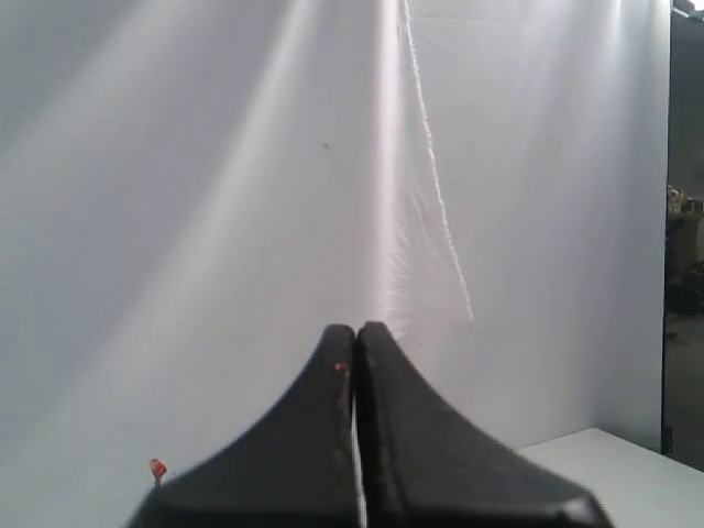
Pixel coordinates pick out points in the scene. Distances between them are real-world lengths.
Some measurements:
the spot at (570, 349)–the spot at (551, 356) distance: 4 centimetres.
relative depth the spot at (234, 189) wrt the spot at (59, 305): 9 centimetres.
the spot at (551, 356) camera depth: 88 centimetres.
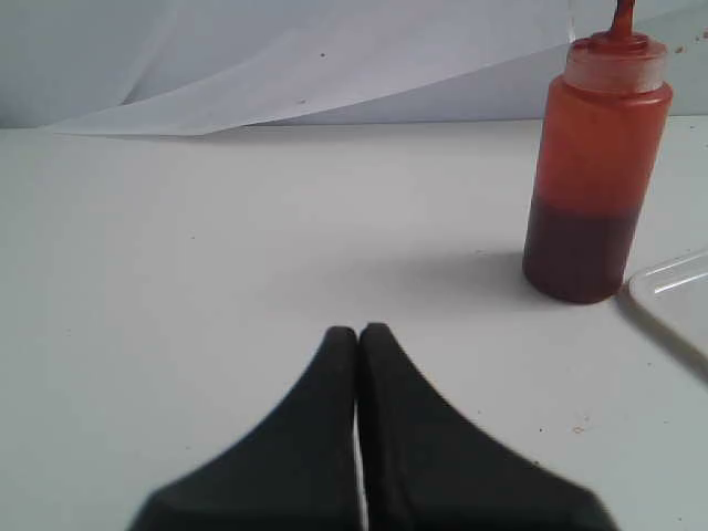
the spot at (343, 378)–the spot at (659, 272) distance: 37 centimetres.
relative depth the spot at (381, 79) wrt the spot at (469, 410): 30 centimetres.
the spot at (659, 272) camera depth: 40 centimetres.
